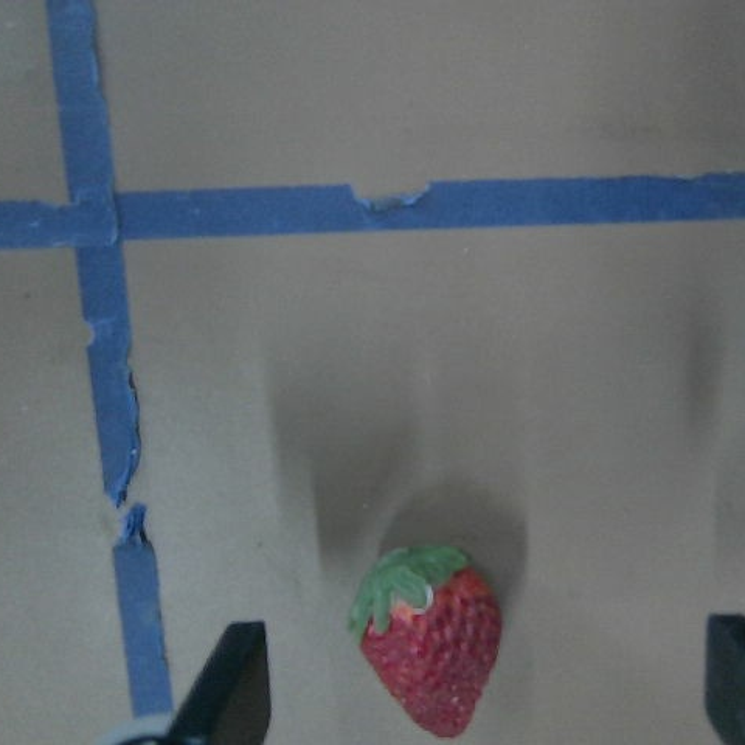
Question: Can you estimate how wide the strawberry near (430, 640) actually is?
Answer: approximately 3 centimetres

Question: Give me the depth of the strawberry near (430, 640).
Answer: approximately 14 centimetres

